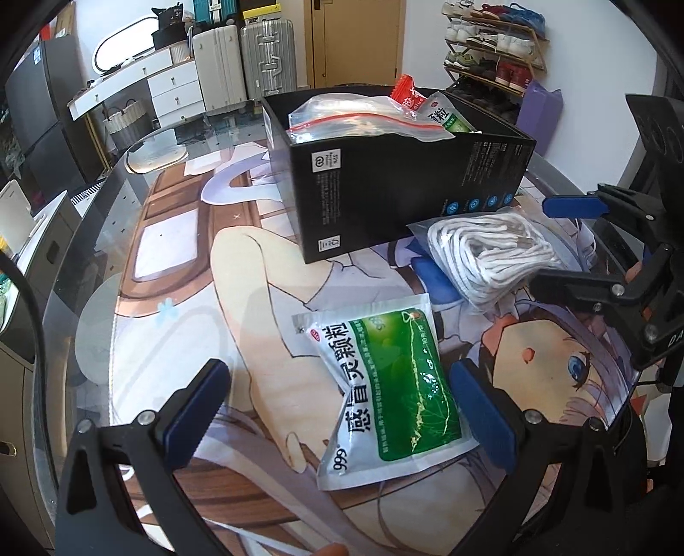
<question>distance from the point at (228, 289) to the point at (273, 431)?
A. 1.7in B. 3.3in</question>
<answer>B.</answer>
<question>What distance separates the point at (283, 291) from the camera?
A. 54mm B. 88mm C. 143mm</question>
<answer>C.</answer>
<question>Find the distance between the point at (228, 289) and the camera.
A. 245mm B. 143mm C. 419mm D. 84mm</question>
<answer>B.</answer>
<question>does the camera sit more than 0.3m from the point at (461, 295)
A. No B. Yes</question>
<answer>A.</answer>
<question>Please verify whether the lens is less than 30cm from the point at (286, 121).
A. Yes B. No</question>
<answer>A.</answer>
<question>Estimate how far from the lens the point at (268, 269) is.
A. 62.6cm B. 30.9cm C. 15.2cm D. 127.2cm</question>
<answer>C.</answer>
